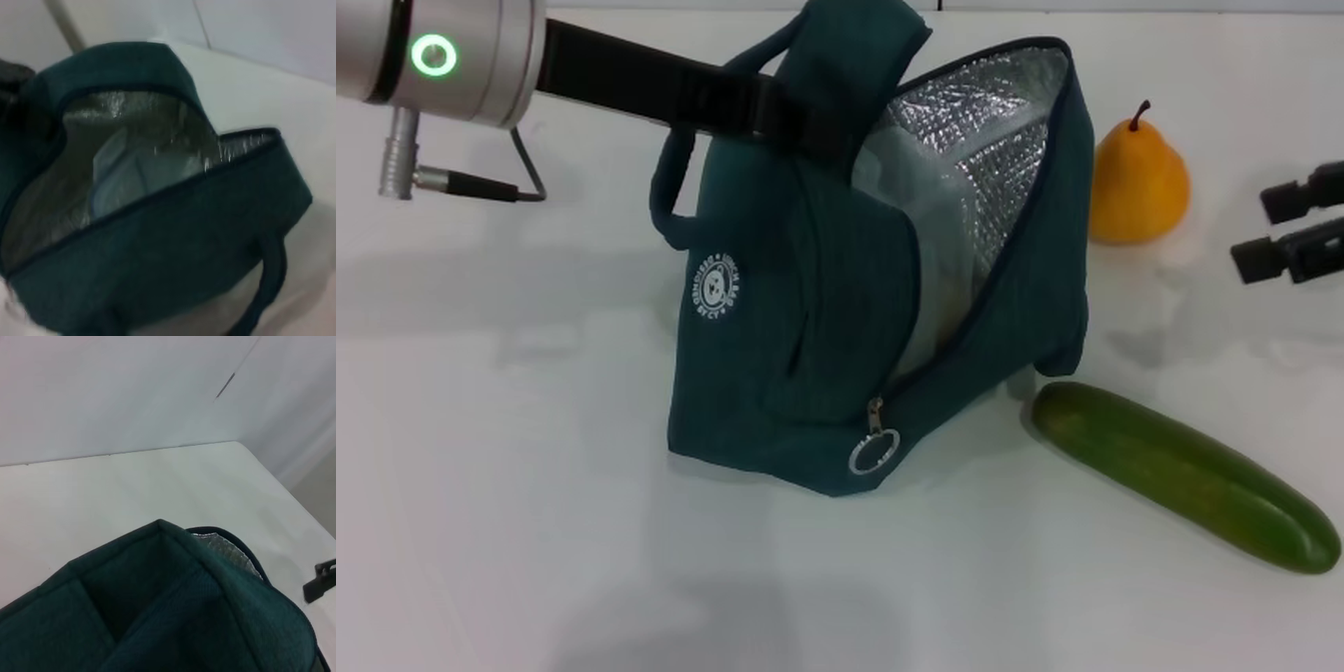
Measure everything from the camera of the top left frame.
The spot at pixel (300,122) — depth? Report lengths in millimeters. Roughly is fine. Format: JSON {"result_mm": 512}
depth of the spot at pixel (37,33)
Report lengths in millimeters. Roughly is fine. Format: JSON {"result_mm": 1364}
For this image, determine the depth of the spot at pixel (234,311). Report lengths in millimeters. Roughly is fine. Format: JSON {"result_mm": 356}
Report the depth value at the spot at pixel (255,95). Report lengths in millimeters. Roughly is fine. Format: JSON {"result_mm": 585}
